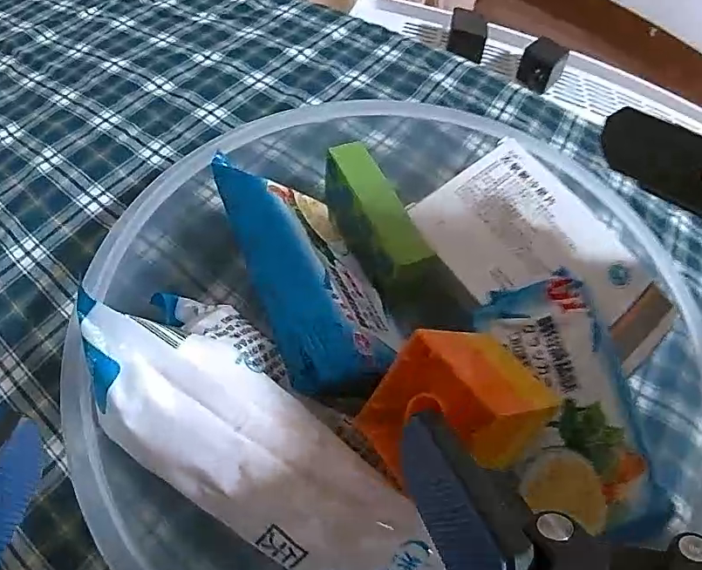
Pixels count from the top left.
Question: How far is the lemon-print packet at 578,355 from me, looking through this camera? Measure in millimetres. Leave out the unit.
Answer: 150

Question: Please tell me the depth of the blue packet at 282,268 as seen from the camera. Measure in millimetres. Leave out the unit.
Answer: 153

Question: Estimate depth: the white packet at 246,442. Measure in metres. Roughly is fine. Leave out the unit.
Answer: 0.12

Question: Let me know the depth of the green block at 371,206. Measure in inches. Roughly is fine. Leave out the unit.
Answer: 8

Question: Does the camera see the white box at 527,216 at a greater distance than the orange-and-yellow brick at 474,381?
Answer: yes

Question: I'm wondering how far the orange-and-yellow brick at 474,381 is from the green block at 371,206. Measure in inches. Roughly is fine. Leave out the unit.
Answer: 3

